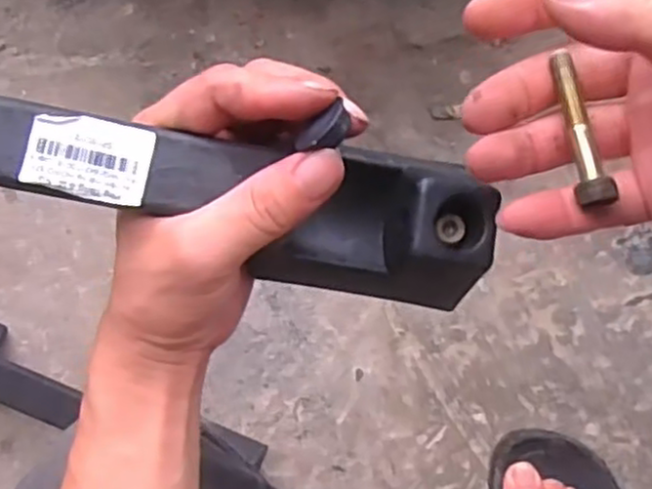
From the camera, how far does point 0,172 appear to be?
0.252m

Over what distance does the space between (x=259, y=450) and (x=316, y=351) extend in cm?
9.6

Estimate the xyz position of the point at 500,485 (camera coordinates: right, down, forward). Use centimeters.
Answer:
(13.9, 19.7, 62.7)

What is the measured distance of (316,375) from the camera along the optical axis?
0.632 metres

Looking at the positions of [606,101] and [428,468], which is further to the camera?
[428,468]

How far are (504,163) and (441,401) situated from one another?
0.412 m

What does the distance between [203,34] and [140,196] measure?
425mm

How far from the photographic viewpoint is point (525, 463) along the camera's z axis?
0.622m

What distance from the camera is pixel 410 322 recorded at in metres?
0.645

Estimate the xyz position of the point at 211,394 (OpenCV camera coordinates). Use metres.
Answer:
(-0.100, 0.129, 0.618)

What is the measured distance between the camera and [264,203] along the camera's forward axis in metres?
0.255

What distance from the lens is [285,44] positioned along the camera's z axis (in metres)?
0.651

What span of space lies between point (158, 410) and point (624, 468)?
49.7 centimetres

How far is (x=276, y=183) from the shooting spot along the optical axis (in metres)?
0.255

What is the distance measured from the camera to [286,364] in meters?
0.631

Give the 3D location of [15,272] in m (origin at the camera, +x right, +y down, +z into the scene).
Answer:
(-0.279, 0.026, 0.616)

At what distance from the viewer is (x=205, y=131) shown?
0.270 metres

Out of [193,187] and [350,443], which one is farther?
[350,443]

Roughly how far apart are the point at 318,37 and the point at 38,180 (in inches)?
17.50

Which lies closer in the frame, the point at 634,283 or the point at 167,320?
the point at 167,320

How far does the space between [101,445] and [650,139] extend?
0.233m
